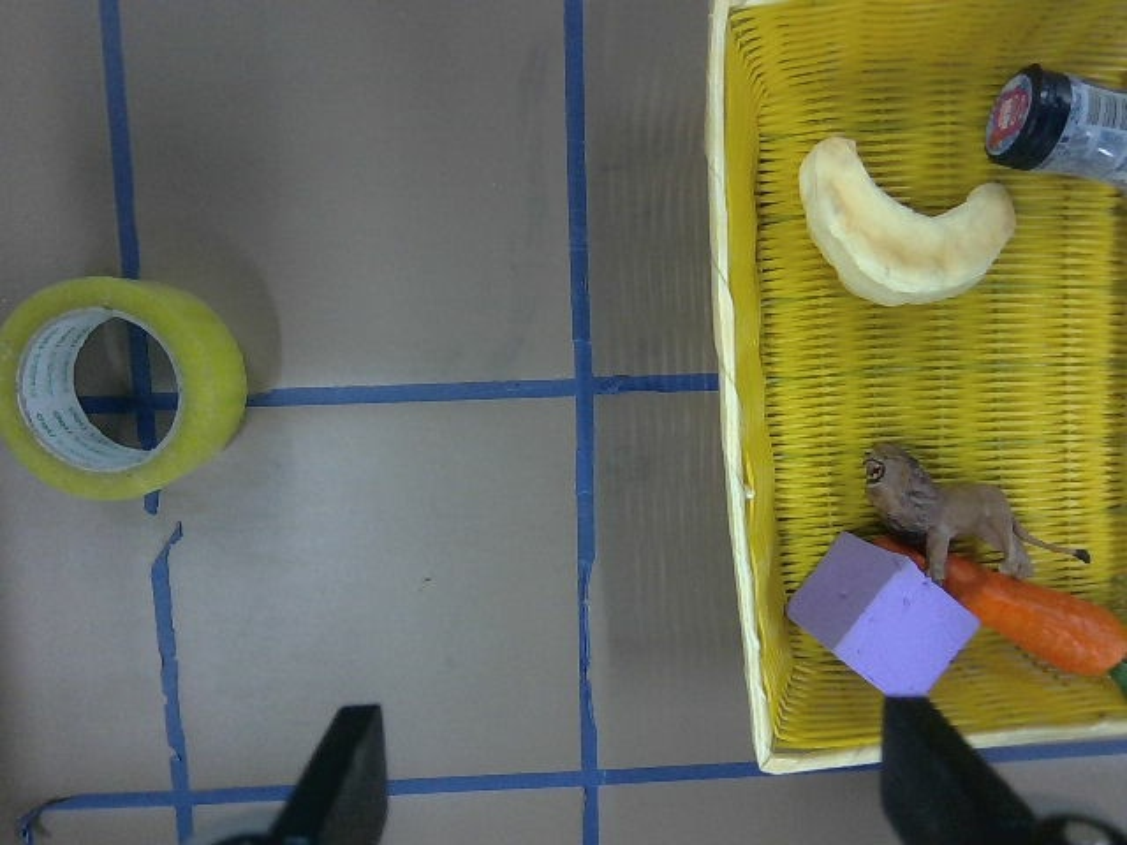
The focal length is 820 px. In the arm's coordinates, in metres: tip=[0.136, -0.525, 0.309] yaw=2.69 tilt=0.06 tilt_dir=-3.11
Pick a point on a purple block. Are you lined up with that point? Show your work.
Purple block: at (867, 602)
Going straight down, the gripper lands at: (564, 486)
Error right in the image ≈ 0.147 m
Error up in the image ≈ -0.052 m
Image right, in the arm's axes = (cos(yaw), sin(yaw)) = (cos(2.69), sin(2.69)) = (-0.900, 0.436)
Image up, in the arm's axes = (-sin(yaw), cos(yaw)) = (-0.436, -0.900)
Move = error right × image right + error up × image up = 0.147 × (-0.900, 0.436) + (-0.052) × (-0.436, -0.900) = (-0.110, 0.111) m
New position = tip + move = (0.136, -0.525) + (-0.110, 0.111) = (0.026, -0.414) m
Distance to move = √((-0.110)² + 0.111²) = 0.156 m
Lined up (within 0.02 m)? 0.156 ≥ 0.02, so no
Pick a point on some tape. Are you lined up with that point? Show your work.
Tape: at (48, 432)
Going straight down, the gripper lands at: (564, 486)
Error right in the image ≈ -0.261 m
Error up in the image ≈ 0.040 m
Image right, in the arm's axes = (cos(yaw), sin(yaw)) = (cos(2.69), sin(2.69)) = (-0.900, 0.436)
Image up, in the arm's axes = (-sin(yaw), cos(yaw)) = (-0.436, -0.900)
Move = error right × image right + error up × image up = -0.261 × (-0.900, 0.436) + 0.040 × (-0.436, -0.900) = (0.217, -0.150) m
New position = tip + move = (0.136, -0.525) + (0.217, -0.150) = (0.353, -0.675) m
Distance to move = √(0.217² + (-0.150)²) = 0.264 m
Lined up (within 0.02 m)? 0.264 ≥ 0.02, so no
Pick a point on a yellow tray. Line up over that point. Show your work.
Yellow tray: at (999, 379)
Going straight down, the gripper lands at: (564, 486)
Error right in the image ≈ 0.244 m
Error up in the image ≈ 0.056 m
Image right, in the arm's axes = (cos(yaw), sin(yaw)) = (cos(2.69), sin(2.69)) = (-0.900, 0.436)
Image up, in the arm's axes = (-sin(yaw), cos(yaw)) = (-0.436, -0.900)
Move = error right × image right + error up × image up = 0.244 × (-0.900, 0.436) + 0.056 × (-0.436, -0.900) = (-0.244, 0.056) m
New position = tip + move = (0.136, -0.525) + (-0.244, 0.056) = (-0.108, -0.469) m
Distance to move = √((-0.244)² + 0.056²) = 0.250 m
Lined up before moving (within 0.02 m)? 0.250 ≥ 0.02, so no
